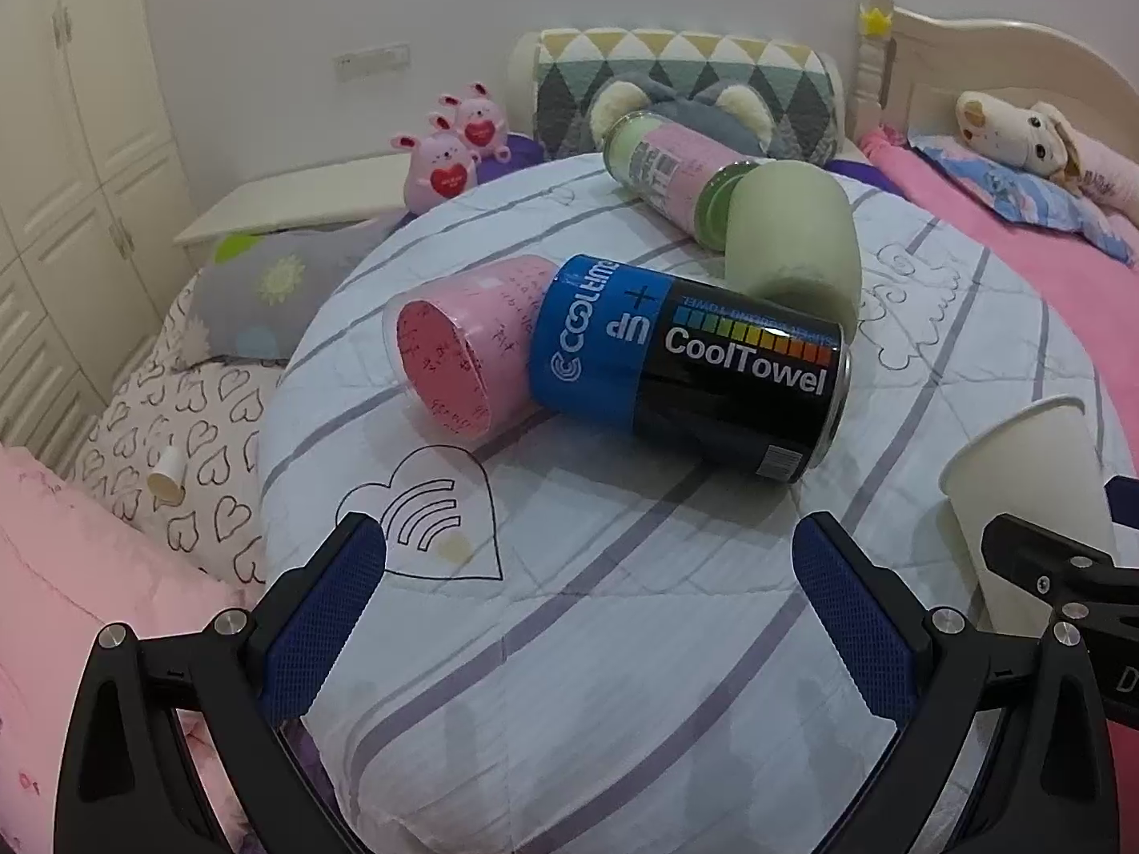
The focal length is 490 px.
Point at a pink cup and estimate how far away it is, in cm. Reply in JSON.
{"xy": [460, 330], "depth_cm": 16.1}
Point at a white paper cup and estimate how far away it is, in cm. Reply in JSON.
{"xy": [171, 467], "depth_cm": 64.2}
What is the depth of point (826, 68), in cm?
86.3
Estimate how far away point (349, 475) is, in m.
0.185
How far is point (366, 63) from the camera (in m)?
1.063
